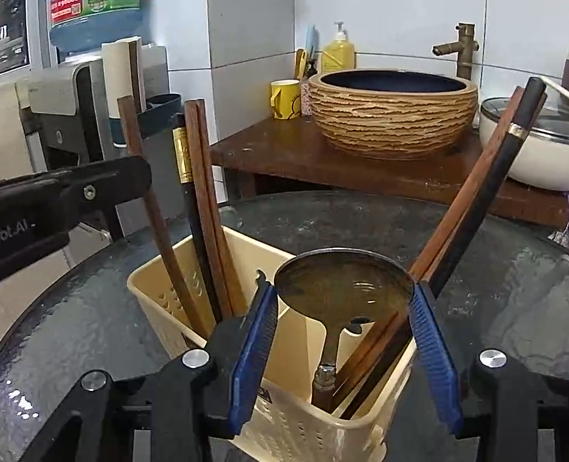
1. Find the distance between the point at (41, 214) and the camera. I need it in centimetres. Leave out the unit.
7.7
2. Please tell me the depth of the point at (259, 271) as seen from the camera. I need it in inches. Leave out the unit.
8.5
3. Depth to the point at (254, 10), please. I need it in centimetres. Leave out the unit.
84.6
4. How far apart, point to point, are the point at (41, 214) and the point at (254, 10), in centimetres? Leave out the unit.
97.2
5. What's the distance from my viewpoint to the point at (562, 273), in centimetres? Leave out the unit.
35.7
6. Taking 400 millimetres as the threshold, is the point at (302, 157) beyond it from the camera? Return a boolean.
true
